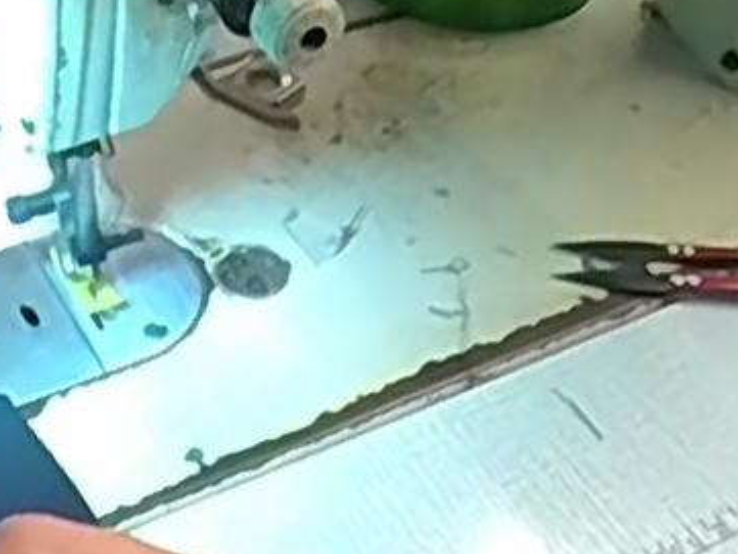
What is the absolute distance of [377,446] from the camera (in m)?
0.38

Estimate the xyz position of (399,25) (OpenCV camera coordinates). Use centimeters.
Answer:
(1.2, -9.9, 53.3)

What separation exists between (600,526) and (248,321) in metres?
0.12

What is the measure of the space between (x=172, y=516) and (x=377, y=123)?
187mm

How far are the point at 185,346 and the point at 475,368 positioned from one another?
8.8 centimetres

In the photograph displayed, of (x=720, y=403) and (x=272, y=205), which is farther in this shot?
(x=272, y=205)

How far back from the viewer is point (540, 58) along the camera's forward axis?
527 mm

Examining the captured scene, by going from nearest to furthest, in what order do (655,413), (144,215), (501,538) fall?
(501,538), (655,413), (144,215)

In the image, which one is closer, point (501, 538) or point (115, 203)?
point (501, 538)

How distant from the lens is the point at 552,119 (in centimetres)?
50.0

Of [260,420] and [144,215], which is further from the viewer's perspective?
[144,215]

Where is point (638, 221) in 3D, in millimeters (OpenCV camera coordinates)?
(92, -19, 462)

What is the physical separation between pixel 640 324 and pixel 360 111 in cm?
13.6

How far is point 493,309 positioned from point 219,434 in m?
0.10

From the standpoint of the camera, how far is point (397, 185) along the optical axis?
463 millimetres

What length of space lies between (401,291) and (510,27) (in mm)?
152

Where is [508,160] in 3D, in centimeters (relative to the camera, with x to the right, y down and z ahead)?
(4.9, -4.1, 48.0)

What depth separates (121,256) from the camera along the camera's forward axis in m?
0.42

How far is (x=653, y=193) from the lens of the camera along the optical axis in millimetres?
473

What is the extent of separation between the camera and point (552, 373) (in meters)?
0.41

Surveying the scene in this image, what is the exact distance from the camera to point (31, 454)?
0.34 metres

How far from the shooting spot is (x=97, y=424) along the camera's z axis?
37.6cm

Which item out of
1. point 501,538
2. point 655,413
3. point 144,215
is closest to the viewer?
point 501,538
